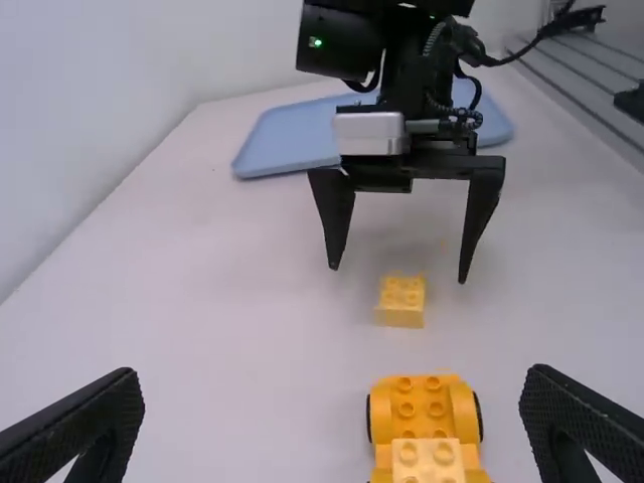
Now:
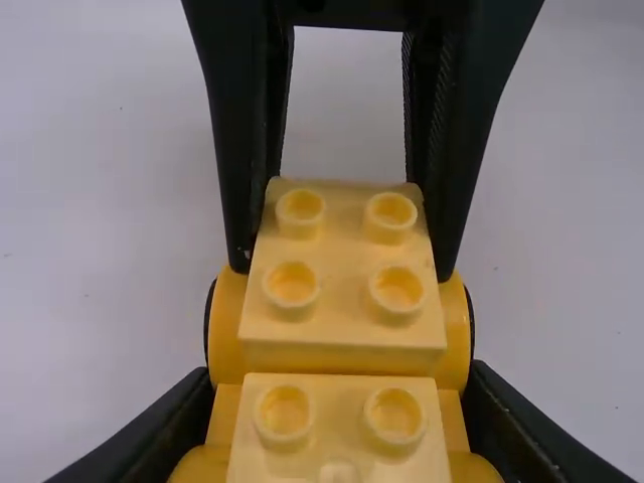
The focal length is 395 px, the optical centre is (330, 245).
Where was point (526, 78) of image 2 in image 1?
[527, 241]
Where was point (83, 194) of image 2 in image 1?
[278, 349]
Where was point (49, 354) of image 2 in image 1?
[287, 436]
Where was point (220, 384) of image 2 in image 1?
[377, 444]
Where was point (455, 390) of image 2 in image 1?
[473, 444]
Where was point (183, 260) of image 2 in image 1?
[338, 384]
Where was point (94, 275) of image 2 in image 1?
[296, 395]
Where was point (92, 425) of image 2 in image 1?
[314, 467]
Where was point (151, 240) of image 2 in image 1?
[319, 374]
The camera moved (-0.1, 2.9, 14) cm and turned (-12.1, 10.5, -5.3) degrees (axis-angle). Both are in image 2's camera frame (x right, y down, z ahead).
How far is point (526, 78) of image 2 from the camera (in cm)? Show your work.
In image 1: (527, 241)
Lens distortion: small
Without the rotation = (527, 241) rotated by (12.1, -10.5, 5.3) degrees = (449, 174)
Parallax in y = 174 - 78 = 96 px
Pixels from centre = 174 - 245 = -71 px
Depth = (focal length * move down - pixels from centre * move ahead) / parallax = (395 * 2.9 - (-71) * 14) / 96 = (1145.5 - (-994)) / 96 = 2139.5 / 96 = 22.3 cm
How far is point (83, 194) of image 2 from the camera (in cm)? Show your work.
In image 1: (278, 349)
Lens distortion: small
Without the rotation = (278, 349) rotated by (12.1, -10.5, 5.3) degrees = (199, 257)
Parallax in x = 199 - 83 = 116 px
Pixels from centre = 199 - 330 = -131 px
Depth = (focal length * move right - pixels from centre * move ahead) / parallax = (395 * (-0.1) - (-131) * 14) / 116 = (-39.5 - (-1834)) / 116 = 1794.5 / 116 = 15.5 cm
